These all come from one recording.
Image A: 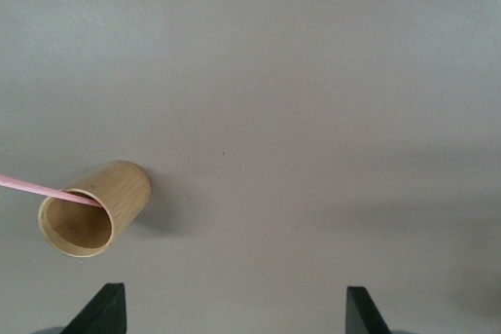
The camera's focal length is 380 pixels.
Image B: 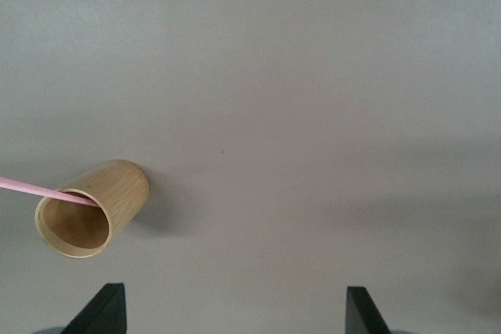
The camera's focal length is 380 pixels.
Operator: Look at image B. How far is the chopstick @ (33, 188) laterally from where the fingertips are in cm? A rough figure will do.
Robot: left: 20
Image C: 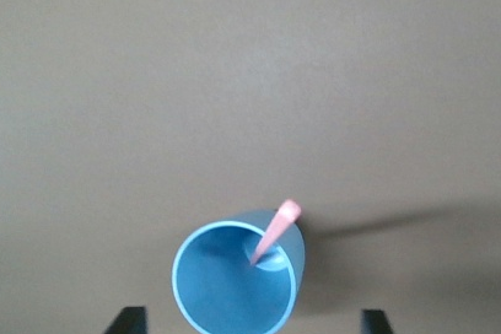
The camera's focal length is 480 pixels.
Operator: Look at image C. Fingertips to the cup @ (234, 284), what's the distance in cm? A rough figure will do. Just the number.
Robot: 20
